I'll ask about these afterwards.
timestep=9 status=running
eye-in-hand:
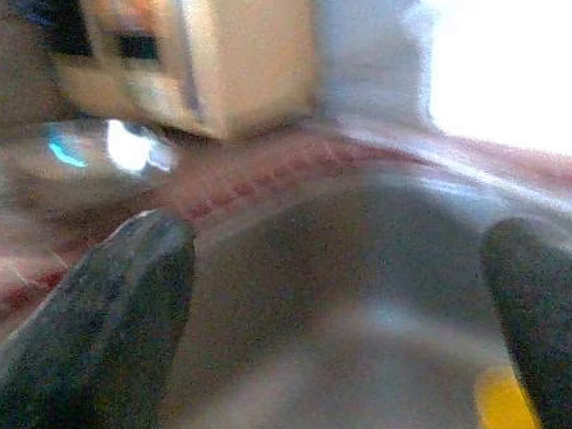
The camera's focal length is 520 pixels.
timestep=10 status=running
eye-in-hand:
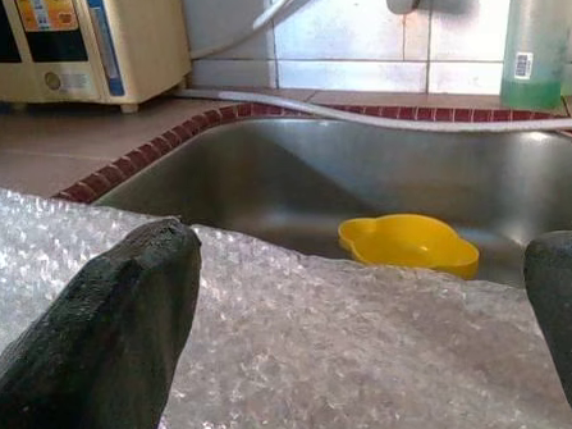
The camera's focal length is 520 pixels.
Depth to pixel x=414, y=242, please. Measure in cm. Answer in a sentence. Its depth is about 53.6 cm.
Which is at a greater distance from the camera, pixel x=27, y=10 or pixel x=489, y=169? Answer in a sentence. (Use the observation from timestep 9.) Pixel x=27, y=10 is the more distant one.
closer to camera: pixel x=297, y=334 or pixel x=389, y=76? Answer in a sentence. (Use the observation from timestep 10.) It's pixel x=297, y=334.
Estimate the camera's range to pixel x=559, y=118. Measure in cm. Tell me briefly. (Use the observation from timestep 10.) Depth: 50.1 cm.
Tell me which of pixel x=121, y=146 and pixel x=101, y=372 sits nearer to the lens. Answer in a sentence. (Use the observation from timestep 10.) It's pixel x=101, y=372.
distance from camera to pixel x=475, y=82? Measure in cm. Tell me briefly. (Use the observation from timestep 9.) 41.3 cm or so.
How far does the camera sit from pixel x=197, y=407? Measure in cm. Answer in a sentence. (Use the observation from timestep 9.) I'd estimate 34.0 cm.
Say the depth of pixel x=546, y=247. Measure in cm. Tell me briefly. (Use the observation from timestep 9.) Approximately 7.8 cm.
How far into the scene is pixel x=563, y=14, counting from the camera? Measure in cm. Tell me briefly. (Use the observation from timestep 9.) Roughly 35.3 cm from the viewpoint.
